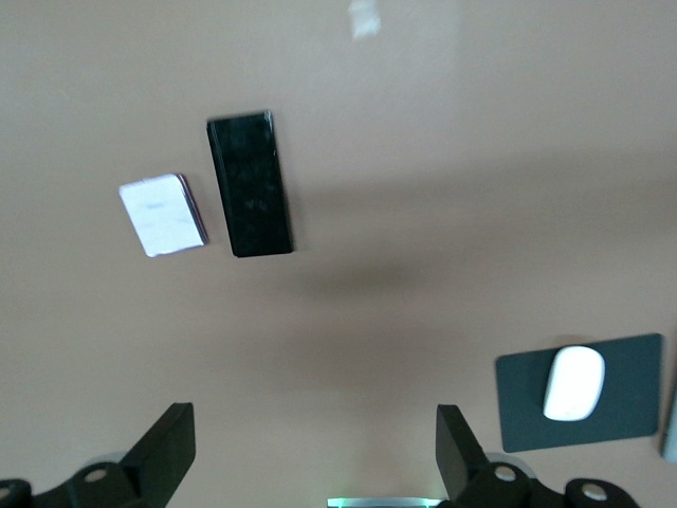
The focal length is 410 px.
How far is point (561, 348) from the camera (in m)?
0.512
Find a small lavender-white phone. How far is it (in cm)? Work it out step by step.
Position in the image: (162, 214)
Endpoints: (149, 178), (177, 251)
Size in the image = sqrt((177 - 149)^2 + (251 - 178)^2) = 78 px
Physical size ≈ 8.7 cm
Depth = focal length * physical size / size in the image = 410 * 8.7 / 78 = 45.7 cm
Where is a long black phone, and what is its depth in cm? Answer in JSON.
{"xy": [250, 185], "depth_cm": 45.5}
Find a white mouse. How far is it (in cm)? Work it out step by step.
Position in the image: (573, 383)
Endpoints: (548, 379), (601, 389)
Size in the image = sqrt((601 - 548)^2 + (389 - 379)^2) = 54 px
Physical size ≈ 6.5 cm
Depth = focal length * physical size / size in the image = 410 * 6.5 / 54 = 49.4 cm
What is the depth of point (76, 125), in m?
0.448
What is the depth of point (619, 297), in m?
0.486
